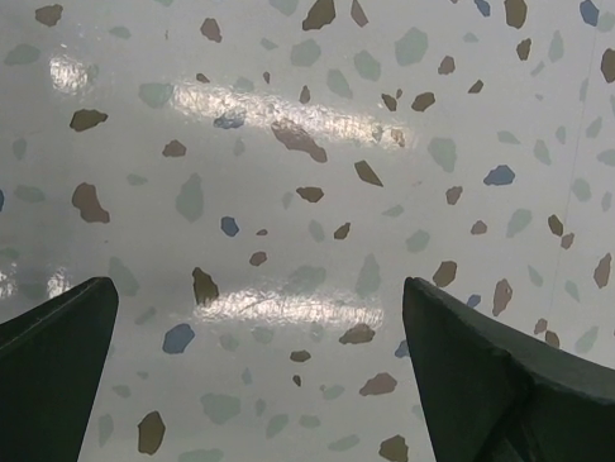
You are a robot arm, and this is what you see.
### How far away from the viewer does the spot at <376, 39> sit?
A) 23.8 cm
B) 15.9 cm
A)

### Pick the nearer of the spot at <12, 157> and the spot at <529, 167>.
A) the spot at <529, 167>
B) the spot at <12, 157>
B)

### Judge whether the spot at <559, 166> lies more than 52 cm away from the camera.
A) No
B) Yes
A)

